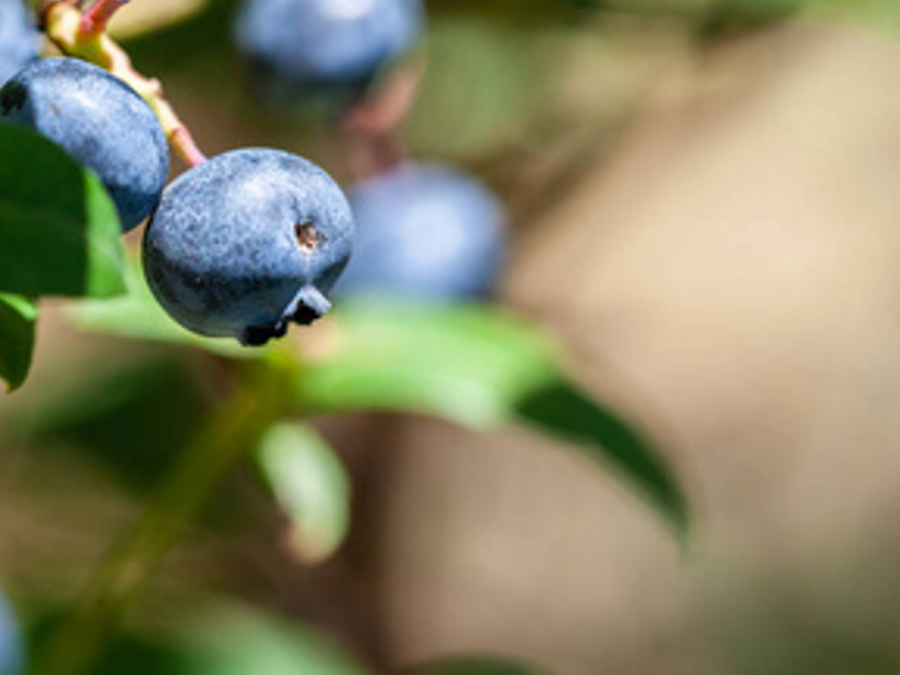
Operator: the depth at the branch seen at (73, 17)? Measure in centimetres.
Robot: Estimated at 19.7 centimetres.
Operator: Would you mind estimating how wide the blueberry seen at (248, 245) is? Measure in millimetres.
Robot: Looks like 13 millimetres.
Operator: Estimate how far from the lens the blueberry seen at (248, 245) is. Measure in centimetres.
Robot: About 18.9 centimetres.
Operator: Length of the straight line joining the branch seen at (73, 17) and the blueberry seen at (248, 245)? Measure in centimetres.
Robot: Just about 2.0 centimetres.
